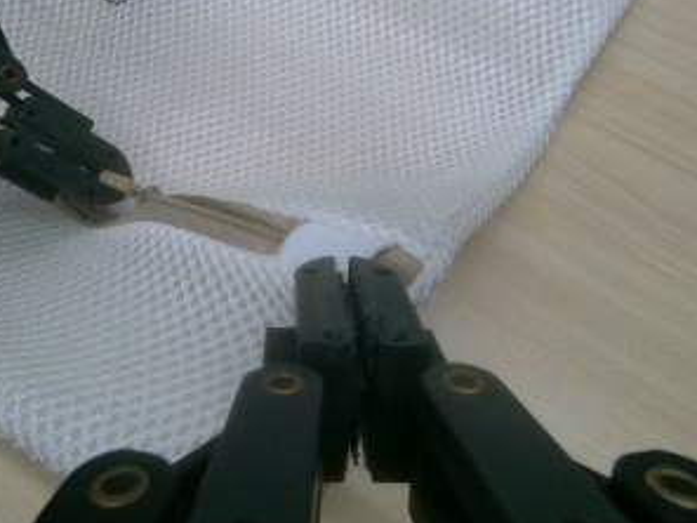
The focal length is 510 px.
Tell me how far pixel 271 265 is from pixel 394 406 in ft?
0.277

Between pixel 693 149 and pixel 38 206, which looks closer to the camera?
pixel 38 206

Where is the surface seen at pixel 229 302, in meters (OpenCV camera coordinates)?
(-0.036, 0.012, 0.150)

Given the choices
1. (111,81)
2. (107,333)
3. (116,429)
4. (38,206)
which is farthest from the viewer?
(111,81)

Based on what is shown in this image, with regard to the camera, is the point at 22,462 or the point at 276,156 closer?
the point at 22,462

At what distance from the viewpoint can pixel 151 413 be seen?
0.128 metres

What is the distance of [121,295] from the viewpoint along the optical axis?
0.521ft

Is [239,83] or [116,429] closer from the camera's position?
[116,429]

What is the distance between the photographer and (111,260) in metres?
0.165

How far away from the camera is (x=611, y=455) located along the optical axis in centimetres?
18.2

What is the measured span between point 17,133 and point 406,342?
0.141m

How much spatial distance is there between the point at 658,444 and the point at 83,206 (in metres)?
0.216

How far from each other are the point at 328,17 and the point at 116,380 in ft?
0.565

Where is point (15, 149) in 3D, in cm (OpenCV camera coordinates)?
(-10.4, -3.5, 14.8)

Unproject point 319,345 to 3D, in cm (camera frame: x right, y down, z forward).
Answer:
(-0.5, 1.3, 7.9)

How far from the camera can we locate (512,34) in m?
0.224

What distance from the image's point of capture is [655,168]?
0.221 meters

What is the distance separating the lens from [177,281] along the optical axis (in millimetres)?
159

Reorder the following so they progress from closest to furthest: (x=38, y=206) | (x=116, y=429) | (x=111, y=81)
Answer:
(x=116, y=429) → (x=38, y=206) → (x=111, y=81)

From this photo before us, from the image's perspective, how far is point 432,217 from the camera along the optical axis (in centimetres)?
17.7

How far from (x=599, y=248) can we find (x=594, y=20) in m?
0.100

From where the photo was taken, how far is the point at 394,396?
80 millimetres

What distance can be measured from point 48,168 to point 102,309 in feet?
0.162
